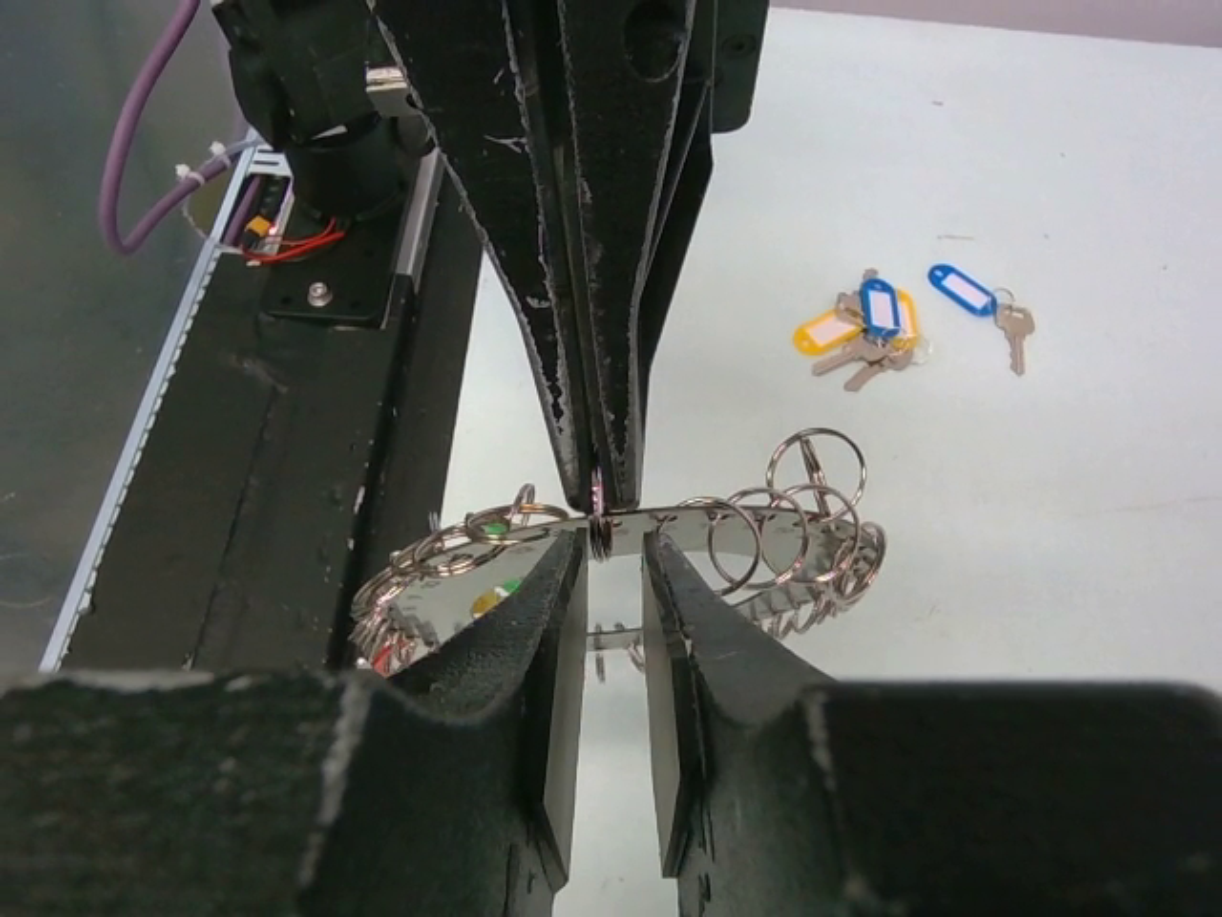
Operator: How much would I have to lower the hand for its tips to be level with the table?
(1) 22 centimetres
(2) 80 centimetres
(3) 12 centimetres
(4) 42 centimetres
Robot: 1
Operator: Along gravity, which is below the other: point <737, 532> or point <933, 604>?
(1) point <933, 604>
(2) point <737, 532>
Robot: 1
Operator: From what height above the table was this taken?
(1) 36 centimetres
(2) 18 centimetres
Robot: 1
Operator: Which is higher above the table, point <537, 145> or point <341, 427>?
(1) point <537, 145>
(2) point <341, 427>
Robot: 1
